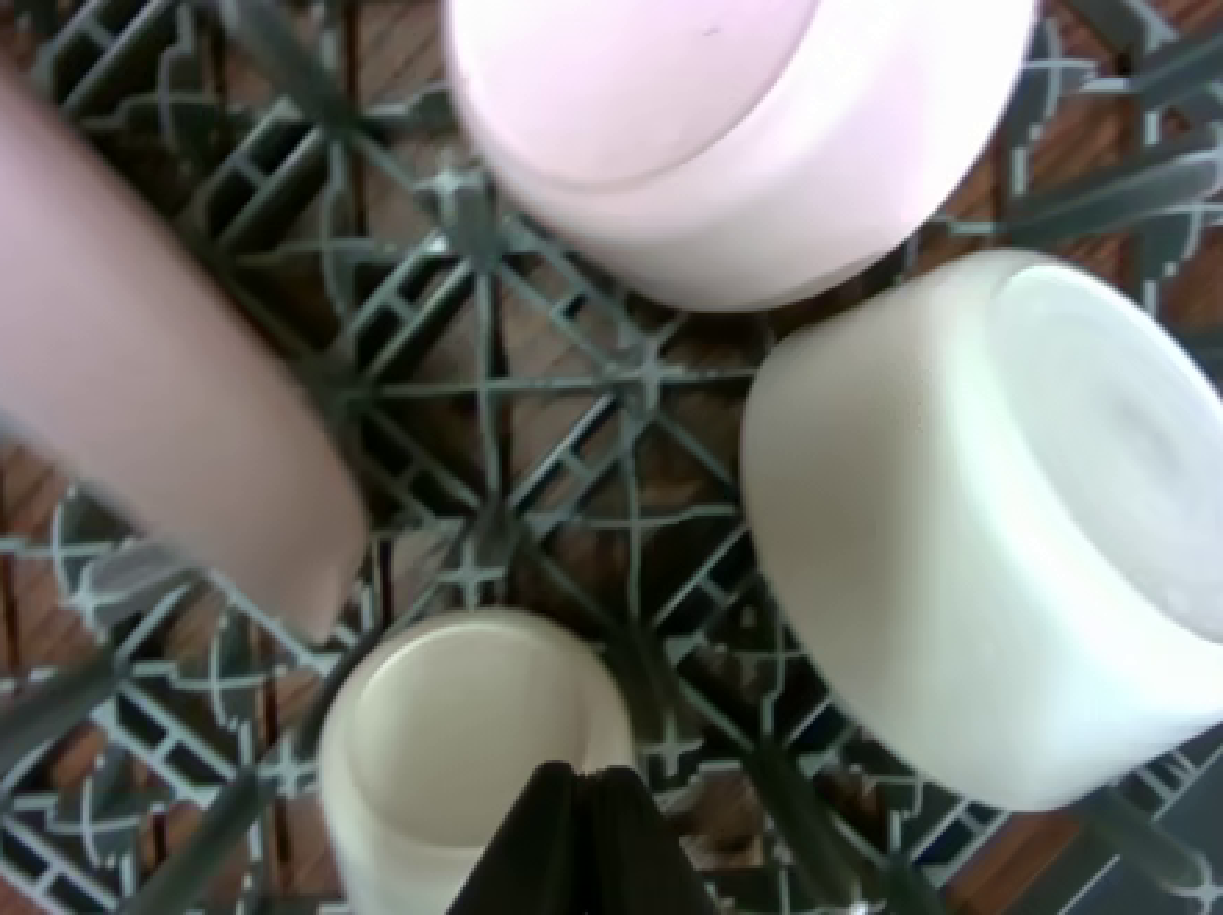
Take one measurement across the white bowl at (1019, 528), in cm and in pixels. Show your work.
Real size: about 9.5 cm
Opposite edges: (890, 294), (1142, 760)
Size in pixels = sqrt((1142 - 890)^2 + (760 - 294)^2) = 530 px
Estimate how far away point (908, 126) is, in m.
0.160
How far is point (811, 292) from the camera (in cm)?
18.7
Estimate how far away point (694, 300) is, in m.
0.197
